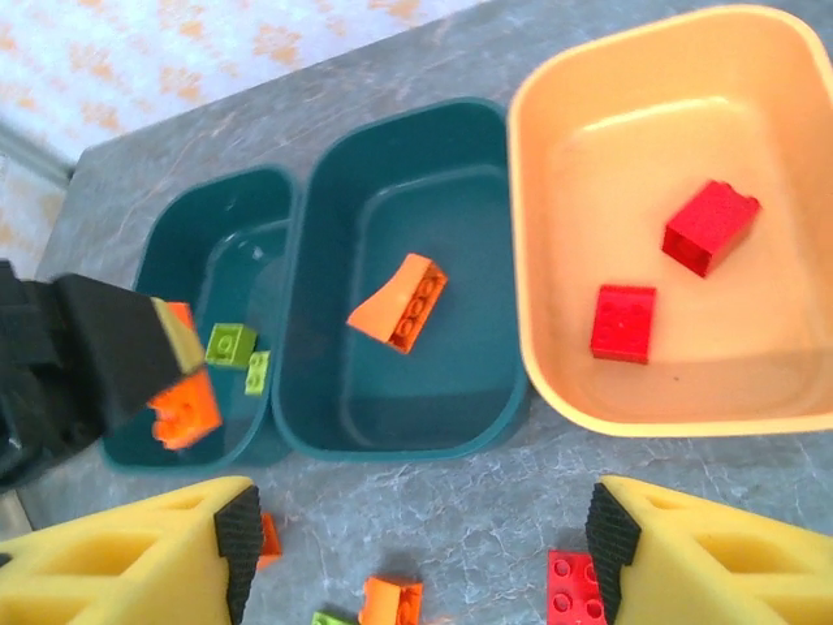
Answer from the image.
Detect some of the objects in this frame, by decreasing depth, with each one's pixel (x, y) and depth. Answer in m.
- teal plastic bin: [219, 249]; 0.489 m
- teal plastic bin: [432, 181]; 0.412 m
- green toy brick: [229, 345]; 0.412 m
- green toy brick: [258, 362]; 0.392 m
- light orange plastic bin: [609, 137]; 0.359 m
- red toy brick: [622, 326]; 0.290 m
- red toy brick: [710, 225]; 0.277 m
- red toy brick: [573, 587]; 0.256 m

